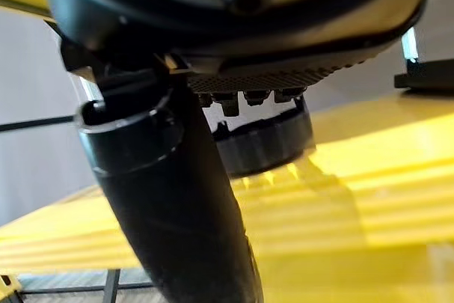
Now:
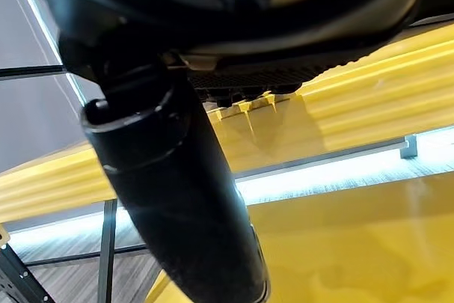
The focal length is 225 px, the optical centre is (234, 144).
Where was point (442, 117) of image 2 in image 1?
[452, 230]
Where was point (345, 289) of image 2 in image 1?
out of view
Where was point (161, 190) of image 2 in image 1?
on the gripper
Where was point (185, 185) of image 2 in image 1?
on the gripper
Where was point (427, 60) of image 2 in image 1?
[432, 174]
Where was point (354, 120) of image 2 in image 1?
[358, 223]
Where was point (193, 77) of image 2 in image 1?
on the gripper
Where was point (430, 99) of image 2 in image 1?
[438, 212]
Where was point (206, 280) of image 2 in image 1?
on the gripper
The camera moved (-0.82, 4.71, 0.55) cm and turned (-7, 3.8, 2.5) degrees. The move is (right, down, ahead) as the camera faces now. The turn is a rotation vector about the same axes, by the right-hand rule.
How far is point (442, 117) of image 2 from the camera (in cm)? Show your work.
Match in image 1: (452, 230)
Lens distortion: small
With the camera's turn undone = (452, 230) rotated by (7, -3.8, -2.5) degrees = (421, 188)
Parallax in y = 188 - 117 = 71 px
Pixels from centre = 188 - 144 = 44 px
Depth = (focal length * move down - pixels from centre * move ahead) / parallax = (225 * 4.71 - 44 * 0.55) / 71 = (1059.75 - 24.2) / 71 = 1035.55 / 71 = 14.6 cm
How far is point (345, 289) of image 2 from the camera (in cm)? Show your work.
Match in image 1: out of view, so can't triangulate
Estimated depth ~ 36.4 cm
